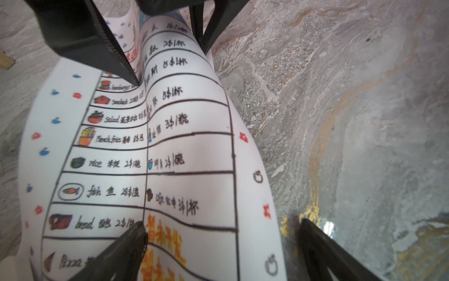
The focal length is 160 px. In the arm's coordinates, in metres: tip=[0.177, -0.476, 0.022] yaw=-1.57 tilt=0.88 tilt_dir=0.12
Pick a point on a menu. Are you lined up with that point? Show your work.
Menu: at (147, 152)
Going straight down, the gripper lands at: (225, 225)
Gap right in the picture ≈ -0.055 m
Gap up in the picture ≈ 0.046 m
Picture right, in the arm's axes = (cos(yaw), sin(yaw)) = (cos(-1.57), sin(-1.57)) = (0.001, -1.000)
Picture up, in the arm's axes = (-sin(yaw), cos(yaw)) = (1.000, 0.001)
Move = gap right × picture right + gap up × picture up = -0.055 × (0.001, -1.000) + 0.046 × (1.000, 0.001) = (0.046, 0.055) m
New position = tip + move = (0.177, -0.476) + (0.046, 0.055) = (0.223, -0.421) m
Length of the move = √(0.046² + 0.055²) = 0.072 m
Lined up (within 0.02 m)? 0.072 ≥ 0.02, so no
